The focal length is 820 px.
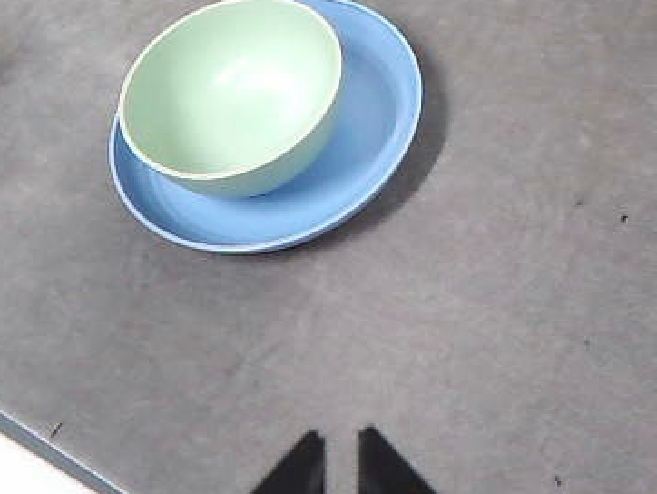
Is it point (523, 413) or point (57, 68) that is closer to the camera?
point (523, 413)

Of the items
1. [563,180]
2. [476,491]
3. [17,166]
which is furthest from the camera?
[17,166]

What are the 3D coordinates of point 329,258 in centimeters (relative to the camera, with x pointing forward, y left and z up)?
(47.0, -0.1, -0.7)

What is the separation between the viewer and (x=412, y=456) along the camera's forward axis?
0.40 m

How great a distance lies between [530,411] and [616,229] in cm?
11.3

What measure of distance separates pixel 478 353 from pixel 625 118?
0.551ft

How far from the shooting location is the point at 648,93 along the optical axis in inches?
18.89

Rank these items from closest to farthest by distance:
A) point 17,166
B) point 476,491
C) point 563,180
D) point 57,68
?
point 476,491 → point 563,180 → point 17,166 → point 57,68

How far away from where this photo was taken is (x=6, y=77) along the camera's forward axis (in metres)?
0.61

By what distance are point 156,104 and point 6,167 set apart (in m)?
0.13

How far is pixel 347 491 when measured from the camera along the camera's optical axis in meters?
0.40

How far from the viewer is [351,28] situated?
1.769ft

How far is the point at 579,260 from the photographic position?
436 millimetres

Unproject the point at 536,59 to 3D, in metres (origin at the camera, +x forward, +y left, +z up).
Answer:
(0.511, -0.129, 0.117)

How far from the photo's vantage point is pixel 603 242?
1.438 ft

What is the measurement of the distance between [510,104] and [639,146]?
0.08 m

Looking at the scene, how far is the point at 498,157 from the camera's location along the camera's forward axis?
0.48 meters

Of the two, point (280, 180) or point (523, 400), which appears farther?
point (280, 180)

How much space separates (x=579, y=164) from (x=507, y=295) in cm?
9.2

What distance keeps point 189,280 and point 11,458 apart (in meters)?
0.14

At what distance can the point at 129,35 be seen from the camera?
607mm

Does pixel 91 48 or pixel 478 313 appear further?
pixel 91 48

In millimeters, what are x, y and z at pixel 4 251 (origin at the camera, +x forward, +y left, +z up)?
(529, 207, -3)
